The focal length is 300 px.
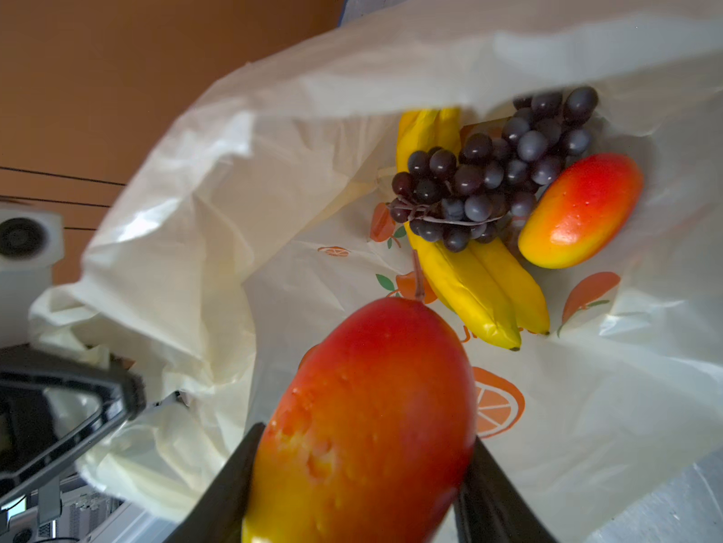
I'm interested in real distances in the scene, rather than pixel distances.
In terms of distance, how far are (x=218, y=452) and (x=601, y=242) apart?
0.827 ft

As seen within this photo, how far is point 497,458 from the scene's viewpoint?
0.558ft

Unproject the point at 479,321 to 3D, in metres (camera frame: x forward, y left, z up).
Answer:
(0.210, -0.082, -0.032)

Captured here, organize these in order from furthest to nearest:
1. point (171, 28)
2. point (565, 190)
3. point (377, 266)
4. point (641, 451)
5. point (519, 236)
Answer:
point (171, 28), point (377, 266), point (519, 236), point (565, 190), point (641, 451)

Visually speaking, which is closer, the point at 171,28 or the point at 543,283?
the point at 543,283

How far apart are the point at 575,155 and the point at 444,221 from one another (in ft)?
0.332

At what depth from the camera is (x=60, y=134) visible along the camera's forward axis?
1.224ft

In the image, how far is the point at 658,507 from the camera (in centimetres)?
19.7

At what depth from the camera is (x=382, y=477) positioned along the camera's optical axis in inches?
2.62

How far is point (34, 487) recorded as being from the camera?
0.147 meters

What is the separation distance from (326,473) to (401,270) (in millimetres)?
260

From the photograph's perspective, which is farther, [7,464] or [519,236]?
[519,236]

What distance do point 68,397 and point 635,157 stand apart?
0.350 meters

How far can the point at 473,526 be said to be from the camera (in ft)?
0.263

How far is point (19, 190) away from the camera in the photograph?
0.383 metres

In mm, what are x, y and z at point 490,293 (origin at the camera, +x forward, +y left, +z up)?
(216, -92, -14)

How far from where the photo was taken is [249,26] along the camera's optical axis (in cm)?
41.3
